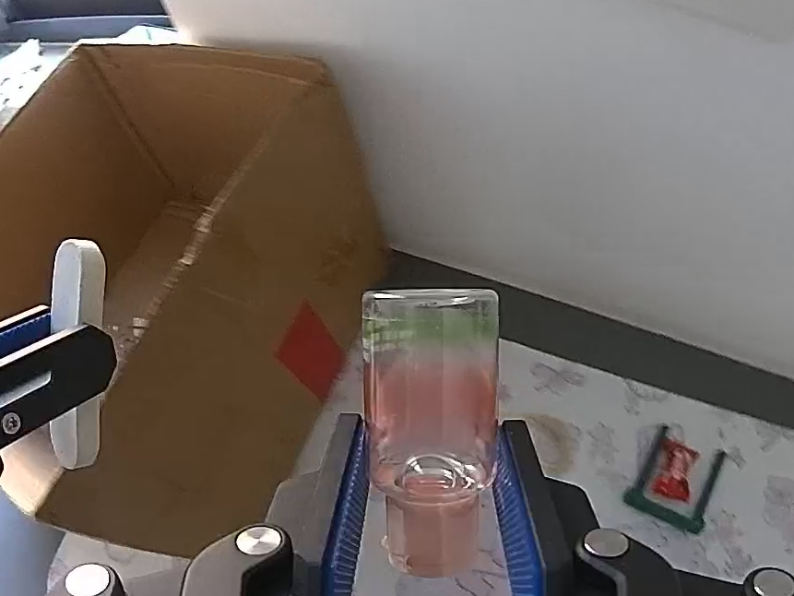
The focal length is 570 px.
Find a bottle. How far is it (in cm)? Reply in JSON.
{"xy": [430, 344], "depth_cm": 11.2}
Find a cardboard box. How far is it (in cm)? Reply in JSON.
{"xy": [215, 173], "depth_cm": 46.3}
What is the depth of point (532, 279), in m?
0.43
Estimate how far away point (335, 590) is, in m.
0.07
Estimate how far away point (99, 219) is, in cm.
44.1
